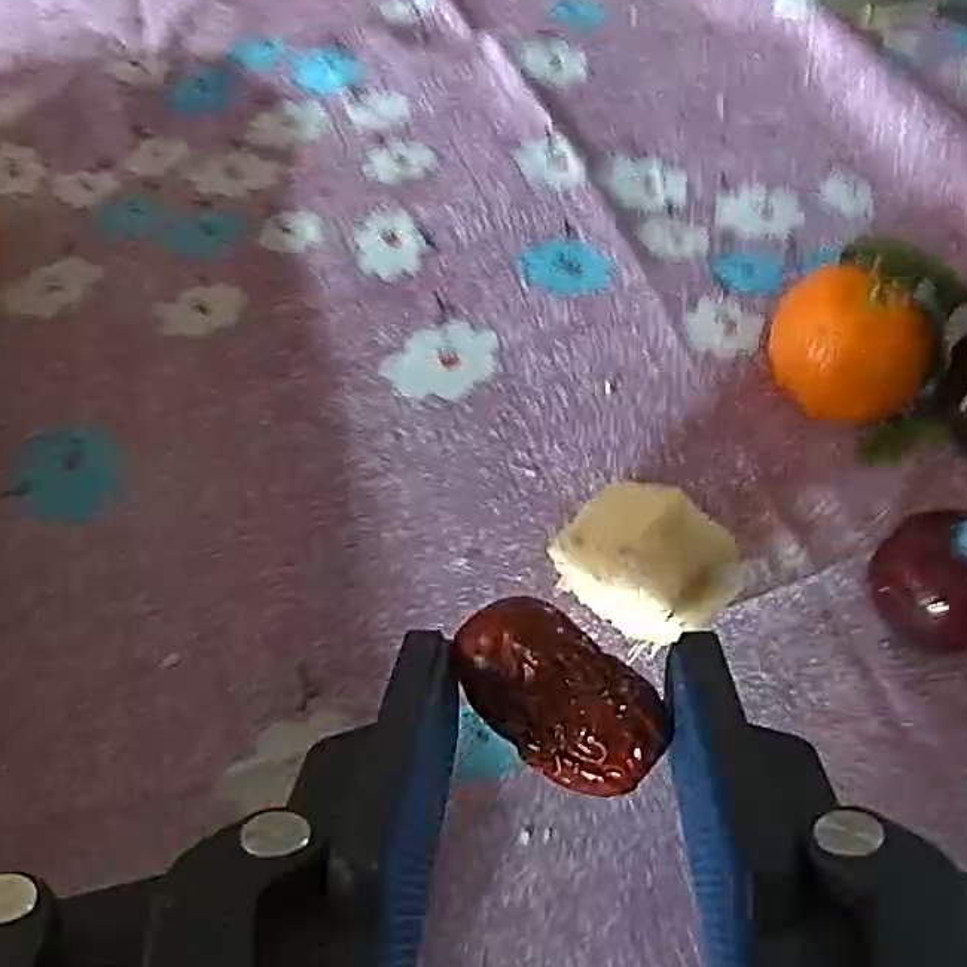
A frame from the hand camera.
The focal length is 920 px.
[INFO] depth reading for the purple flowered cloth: 0.232 meters.
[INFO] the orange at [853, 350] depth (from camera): 0.188 meters.
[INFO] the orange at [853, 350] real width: 0.036 meters.
